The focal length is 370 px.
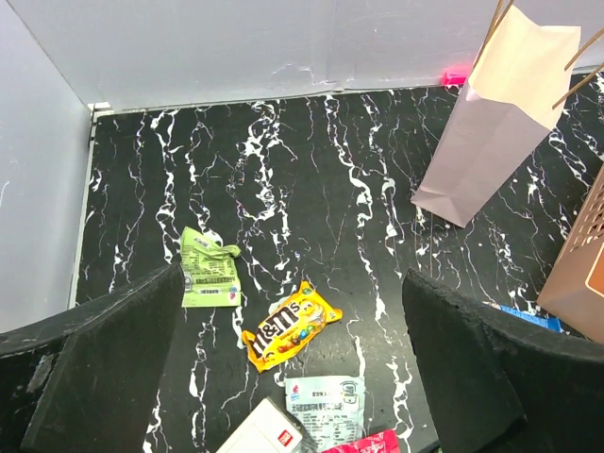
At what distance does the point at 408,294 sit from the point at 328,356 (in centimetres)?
32.7

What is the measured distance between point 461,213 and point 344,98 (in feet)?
0.87

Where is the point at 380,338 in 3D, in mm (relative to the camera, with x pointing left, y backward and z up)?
(-105, -450, -133)

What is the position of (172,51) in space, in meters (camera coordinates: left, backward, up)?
(0.176, -0.528, 0.255)

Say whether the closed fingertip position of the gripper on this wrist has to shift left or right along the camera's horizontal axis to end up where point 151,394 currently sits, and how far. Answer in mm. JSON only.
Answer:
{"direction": "left", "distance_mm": 45}

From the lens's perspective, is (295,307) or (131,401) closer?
(131,401)

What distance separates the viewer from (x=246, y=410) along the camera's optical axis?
417 mm

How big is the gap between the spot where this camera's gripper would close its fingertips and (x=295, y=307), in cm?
29.9

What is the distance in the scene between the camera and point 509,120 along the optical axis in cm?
34.5

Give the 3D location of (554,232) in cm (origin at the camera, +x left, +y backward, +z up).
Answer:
(-36.1, -50.9, -0.5)

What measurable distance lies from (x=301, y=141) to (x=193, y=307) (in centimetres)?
29.1

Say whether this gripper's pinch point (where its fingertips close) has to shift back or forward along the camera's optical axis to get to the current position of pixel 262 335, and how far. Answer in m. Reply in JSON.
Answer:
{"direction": "forward", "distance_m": 0.280}

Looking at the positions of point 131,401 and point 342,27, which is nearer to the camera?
point 131,401

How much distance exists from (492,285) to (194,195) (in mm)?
421

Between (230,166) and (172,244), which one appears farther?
(230,166)

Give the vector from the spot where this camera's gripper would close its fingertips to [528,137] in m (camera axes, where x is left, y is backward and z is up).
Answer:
(-0.220, -0.194, 0.105)

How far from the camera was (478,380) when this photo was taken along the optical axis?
8.7cm

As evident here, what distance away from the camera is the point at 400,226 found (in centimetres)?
51.1

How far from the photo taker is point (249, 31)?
0.52 m

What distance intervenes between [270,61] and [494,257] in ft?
1.41

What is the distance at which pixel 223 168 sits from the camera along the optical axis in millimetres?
549

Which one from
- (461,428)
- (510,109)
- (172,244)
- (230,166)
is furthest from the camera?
(230,166)

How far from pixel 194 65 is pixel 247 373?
1.451 feet

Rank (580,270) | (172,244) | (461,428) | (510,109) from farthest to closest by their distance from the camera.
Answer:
(172,244), (580,270), (510,109), (461,428)

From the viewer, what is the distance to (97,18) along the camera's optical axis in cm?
47.1

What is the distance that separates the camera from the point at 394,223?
0.51 metres

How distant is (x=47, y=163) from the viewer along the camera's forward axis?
0.48 metres
